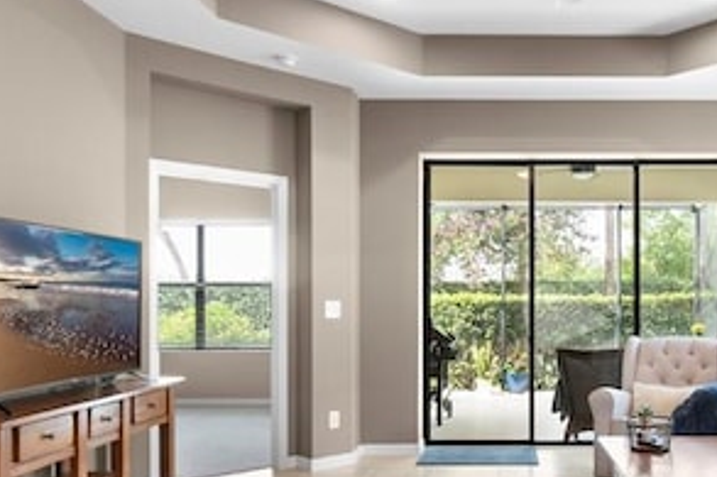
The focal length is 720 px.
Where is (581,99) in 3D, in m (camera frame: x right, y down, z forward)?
(1.84, -1.13, 5.91)

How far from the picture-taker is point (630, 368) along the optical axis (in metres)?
4.95

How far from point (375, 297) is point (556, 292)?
158cm

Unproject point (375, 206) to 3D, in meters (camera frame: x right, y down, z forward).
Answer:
(0.18, -0.24, 6.16)

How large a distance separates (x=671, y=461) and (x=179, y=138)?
3864 mm

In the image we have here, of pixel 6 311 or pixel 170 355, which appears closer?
pixel 6 311

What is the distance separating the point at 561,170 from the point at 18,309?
4.30 metres

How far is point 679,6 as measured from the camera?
15.6ft

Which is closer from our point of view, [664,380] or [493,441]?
[664,380]

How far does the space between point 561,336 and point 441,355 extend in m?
1.07

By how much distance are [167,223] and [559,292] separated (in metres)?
5.98

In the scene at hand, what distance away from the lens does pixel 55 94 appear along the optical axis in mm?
4281

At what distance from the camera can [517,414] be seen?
6.15 meters

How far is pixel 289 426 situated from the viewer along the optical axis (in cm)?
560

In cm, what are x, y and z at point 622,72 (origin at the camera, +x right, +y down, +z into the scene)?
(197, -122, 532)

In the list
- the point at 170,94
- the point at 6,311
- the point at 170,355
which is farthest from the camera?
the point at 170,355

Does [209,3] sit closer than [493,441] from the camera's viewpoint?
Yes

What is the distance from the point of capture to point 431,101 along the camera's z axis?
20.2 ft

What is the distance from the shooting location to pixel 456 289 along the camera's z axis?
629 cm

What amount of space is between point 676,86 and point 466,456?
3322mm

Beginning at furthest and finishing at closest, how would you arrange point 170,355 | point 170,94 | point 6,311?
point 170,355, point 170,94, point 6,311

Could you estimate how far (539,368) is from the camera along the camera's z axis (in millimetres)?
6141

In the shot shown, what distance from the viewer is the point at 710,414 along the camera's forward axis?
3682mm
